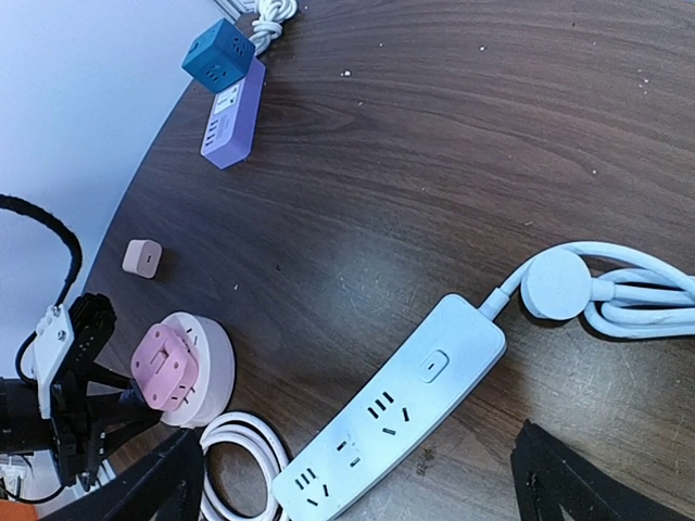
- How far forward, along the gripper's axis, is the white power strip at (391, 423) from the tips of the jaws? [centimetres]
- 7.2 cm forward.
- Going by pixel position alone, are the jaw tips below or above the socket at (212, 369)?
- The jaw tips appear below the socket at (212, 369) in the picture.
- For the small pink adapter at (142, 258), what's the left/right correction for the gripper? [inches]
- 9.6 in to the left.
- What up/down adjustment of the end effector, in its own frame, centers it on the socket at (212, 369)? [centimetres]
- The up/down move of the end effector in its own frame that lines it up with the socket at (212, 369) is 10.0 cm down.
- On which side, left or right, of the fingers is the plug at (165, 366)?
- I'd say left.
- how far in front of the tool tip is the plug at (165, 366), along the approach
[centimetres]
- Around 14.1 cm forward.
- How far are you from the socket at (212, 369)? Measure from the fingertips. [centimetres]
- roughly 20.9 cm
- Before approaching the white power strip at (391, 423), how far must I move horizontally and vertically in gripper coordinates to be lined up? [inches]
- You'd move 0.8 in to the right and 2.8 in down.
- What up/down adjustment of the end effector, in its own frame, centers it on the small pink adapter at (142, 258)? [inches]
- Move the gripper 2.6 in down.
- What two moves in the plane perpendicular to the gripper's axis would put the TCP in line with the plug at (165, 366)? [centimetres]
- The sideways and vertical offset from the gripper's axis to the plug at (165, 366) is 15.2 cm to the left and 9.7 cm down.
